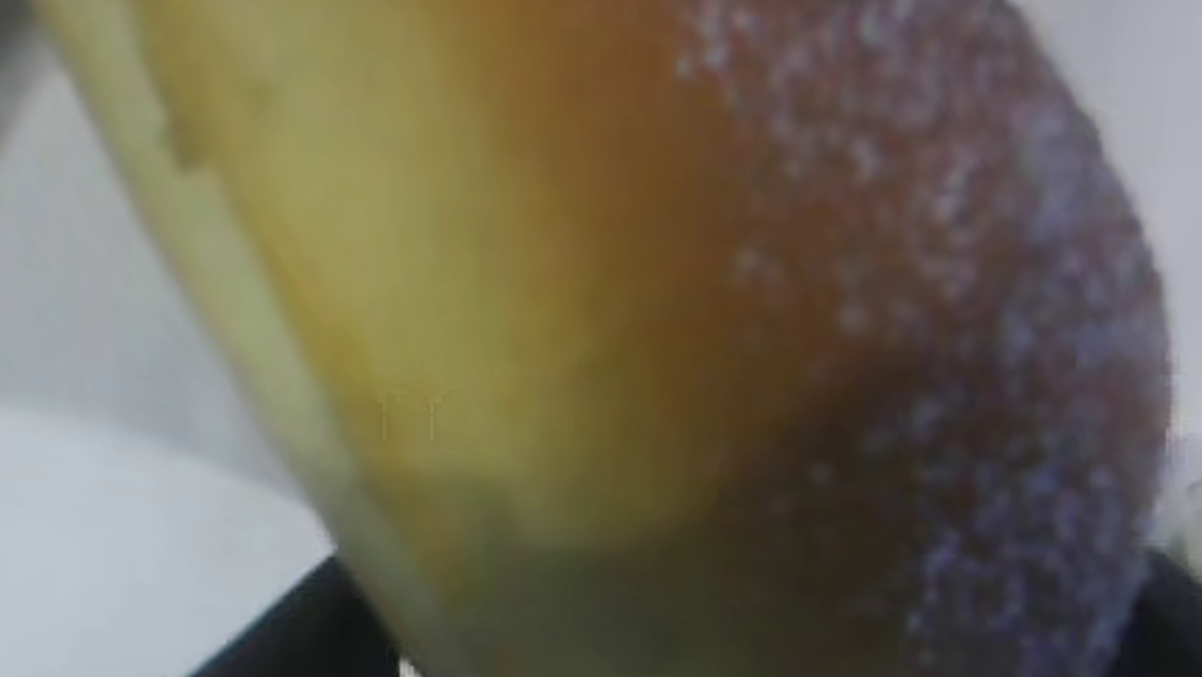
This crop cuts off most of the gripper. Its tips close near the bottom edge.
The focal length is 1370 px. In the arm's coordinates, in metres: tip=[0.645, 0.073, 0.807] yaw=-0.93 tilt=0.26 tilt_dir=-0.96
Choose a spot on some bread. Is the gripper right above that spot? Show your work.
Bread: at (627, 197)
Going straight down, the gripper lands at: (746, 645)
Gap right in the image ≈ -0.016 m
Gap up in the image ≈ 0.053 m
Image right, in the arm's axes = (cos(yaw), sin(yaw)) = (cos(-0.93), sin(-0.93)) = (0.598, -0.802)
Image up, in the arm's axes = (-sin(yaw), cos(yaw)) = (0.802, 0.598)
Move = gap right * image right + gap up * image up = -0.016 * (0.598, -0.802) + 0.053 * (0.802, 0.598) = (0.033, 0.045) m
Goal = tip + move = (0.645, 0.073) + (0.033, 0.045) = (0.678, 0.118) m
Distance to move = sqrt(0.033^2 + 0.045^2) = 0.056 m
Lined up (within 0.02 m)? 0.056 >= 0.02, so no
